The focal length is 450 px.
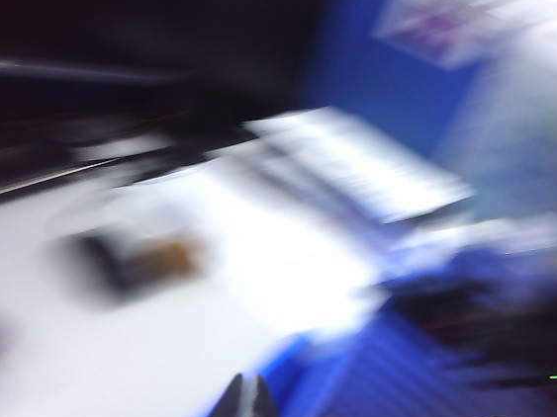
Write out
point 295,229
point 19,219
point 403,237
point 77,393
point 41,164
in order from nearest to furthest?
point 77,393 < point 19,219 < point 41,164 < point 403,237 < point 295,229

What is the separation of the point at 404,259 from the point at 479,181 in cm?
33.3

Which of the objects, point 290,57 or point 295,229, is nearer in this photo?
point 295,229

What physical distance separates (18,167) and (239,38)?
44.2 cm

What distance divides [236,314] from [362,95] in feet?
2.107

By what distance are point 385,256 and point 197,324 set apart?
0.350 meters

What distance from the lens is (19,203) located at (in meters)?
0.557

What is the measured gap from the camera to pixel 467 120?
0.911 meters

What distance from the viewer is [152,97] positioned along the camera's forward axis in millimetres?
810

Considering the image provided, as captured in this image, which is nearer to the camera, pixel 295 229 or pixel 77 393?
pixel 77 393

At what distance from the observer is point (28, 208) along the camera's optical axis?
55.6cm

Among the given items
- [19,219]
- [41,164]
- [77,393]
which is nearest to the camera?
[77,393]

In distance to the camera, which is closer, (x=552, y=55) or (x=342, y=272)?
(x=342, y=272)

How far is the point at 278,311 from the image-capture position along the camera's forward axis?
1.860 ft

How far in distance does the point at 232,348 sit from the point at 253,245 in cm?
21.1

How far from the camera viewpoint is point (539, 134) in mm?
856

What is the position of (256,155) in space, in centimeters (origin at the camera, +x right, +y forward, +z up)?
(-4.2, 87.0, 10.3)

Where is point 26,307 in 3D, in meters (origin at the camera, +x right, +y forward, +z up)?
(-0.237, 0.433, -0.093)

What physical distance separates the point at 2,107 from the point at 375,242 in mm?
576

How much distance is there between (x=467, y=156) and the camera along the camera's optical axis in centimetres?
92.7

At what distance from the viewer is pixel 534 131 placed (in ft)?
2.816

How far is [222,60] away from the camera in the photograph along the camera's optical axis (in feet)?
2.694

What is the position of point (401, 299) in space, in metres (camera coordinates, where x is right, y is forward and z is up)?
(0.121, 0.440, -0.090)
